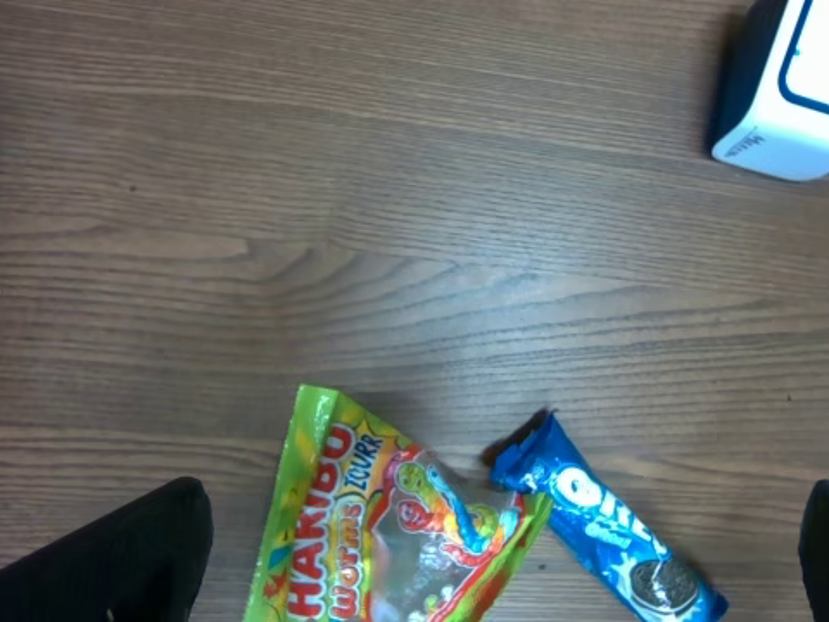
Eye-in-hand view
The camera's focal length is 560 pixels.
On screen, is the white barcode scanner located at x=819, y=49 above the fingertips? Yes.
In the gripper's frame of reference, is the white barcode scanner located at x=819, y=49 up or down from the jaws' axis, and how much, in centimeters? The gripper's vertical error to the white barcode scanner located at x=819, y=49, expressed in its own frame, is 6.8 cm up.
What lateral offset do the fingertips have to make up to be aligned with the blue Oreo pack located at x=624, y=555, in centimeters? I'd say 7.9 cm right.
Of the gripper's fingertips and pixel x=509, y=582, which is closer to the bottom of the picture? Pixel x=509, y=582 is closer to the bottom edge than the gripper's fingertips.
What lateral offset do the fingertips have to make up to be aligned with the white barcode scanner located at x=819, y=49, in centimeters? I'd say 19.8 cm right.
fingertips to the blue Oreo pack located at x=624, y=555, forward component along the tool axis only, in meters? The blue Oreo pack located at x=624, y=555 is 0.178 m ahead.
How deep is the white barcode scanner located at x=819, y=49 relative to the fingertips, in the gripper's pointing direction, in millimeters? 310 mm along the approach axis.
